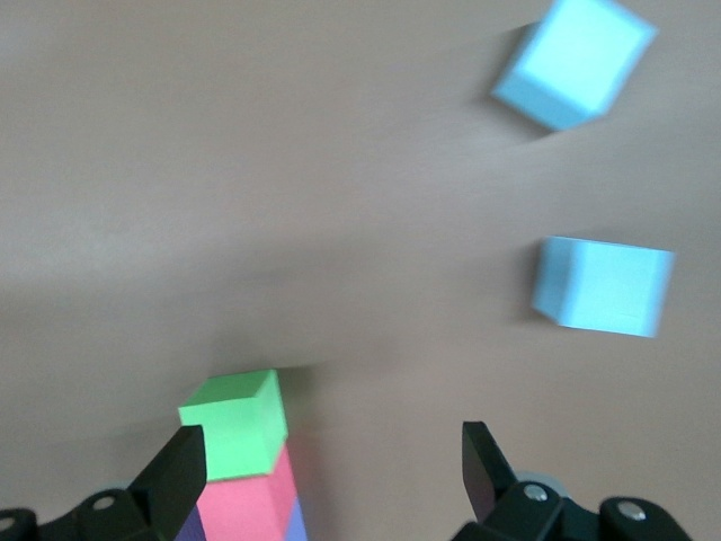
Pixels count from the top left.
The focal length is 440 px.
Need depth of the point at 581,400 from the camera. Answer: About 374 mm
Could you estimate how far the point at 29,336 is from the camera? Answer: About 381 mm
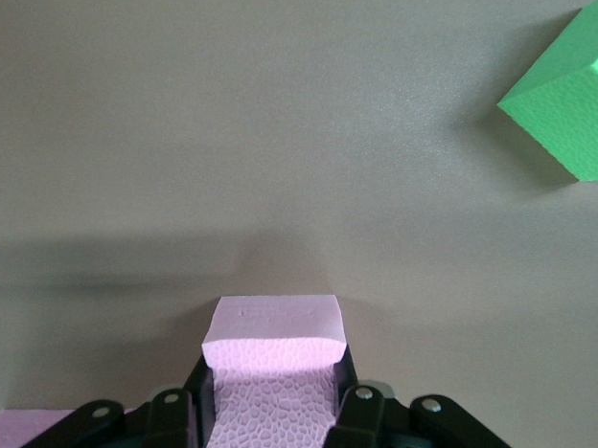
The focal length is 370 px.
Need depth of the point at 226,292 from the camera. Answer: About 196 mm
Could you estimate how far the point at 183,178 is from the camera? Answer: About 189 mm
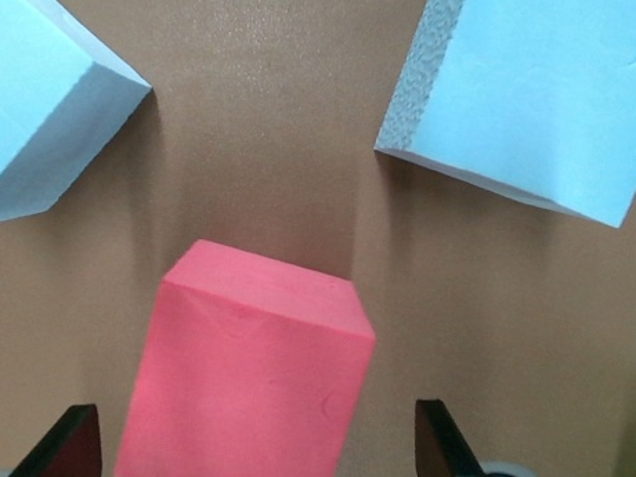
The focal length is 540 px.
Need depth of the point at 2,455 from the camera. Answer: About 209 mm
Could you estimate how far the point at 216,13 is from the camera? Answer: About 185 mm
